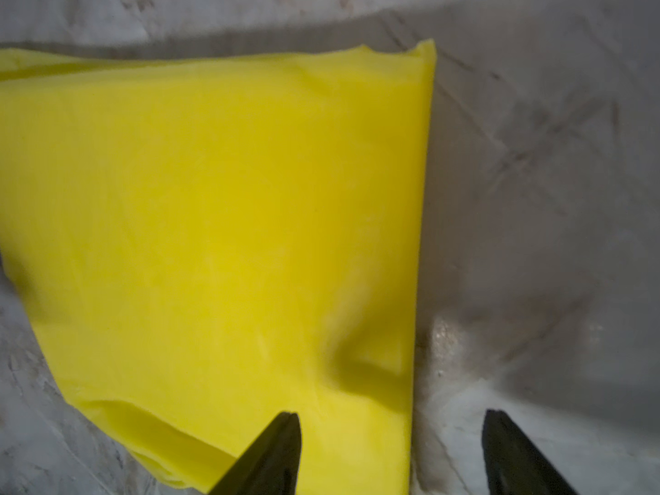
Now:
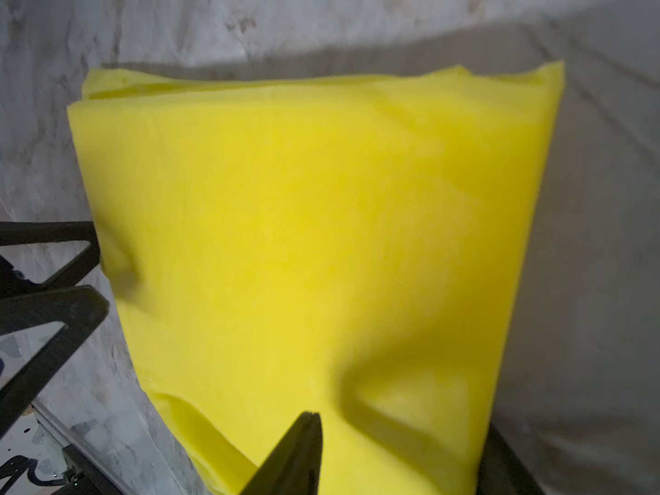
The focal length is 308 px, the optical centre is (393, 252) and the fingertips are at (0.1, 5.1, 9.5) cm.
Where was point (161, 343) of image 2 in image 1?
[89, 345]
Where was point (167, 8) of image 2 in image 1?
out of view
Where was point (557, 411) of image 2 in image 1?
[432, 319]
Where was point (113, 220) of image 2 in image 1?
[17, 215]
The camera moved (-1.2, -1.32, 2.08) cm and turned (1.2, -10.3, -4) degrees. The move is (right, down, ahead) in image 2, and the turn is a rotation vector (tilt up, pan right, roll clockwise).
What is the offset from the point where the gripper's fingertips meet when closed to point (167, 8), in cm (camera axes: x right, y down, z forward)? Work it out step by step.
Same point in image 1: out of view, so can't triangulate
Depth by eye ≈ 12.6 cm
Right of the camera ≈ -9.3 cm
Down from the camera ≈ -9.4 cm
Offset = (right, down, depth) - fingertips = (-9.3, -9.4, 12.6) - (0.1, 5.1, 9.5) = (-9.4, -14.5, 3.1) cm
Between the fingers? no
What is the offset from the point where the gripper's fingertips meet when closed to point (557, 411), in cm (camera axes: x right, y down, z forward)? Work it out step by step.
Same point in image 1: (432, 319)
Lens distortion: small
With the camera's turn undone = (432, 319) rotated by (-1.2, 10.3, 4) degrees = (485, 333)
Disparity in y = 333 - 411 = -78 px
Pixels from centre = 333 - 252 = 81 px
Depth = (focal length * move down - pixels from centre * move ahead) / disparity = (308 * (-1.32) - 81 * 2.08) / (-78) = (-406.56 - 168.48) / (-78) = -575.04 / (-78) = 7.4 cm
Right of the camera ≈ 3.9 cm
Down from the camera ≈ 3.6 cm
Offset = (right, down, depth) - fingertips = (3.9, 3.6, 7.4) - (0.1, 5.1, 9.5) = (3.8, -1.5, -2.1) cm
Between the fingers? no
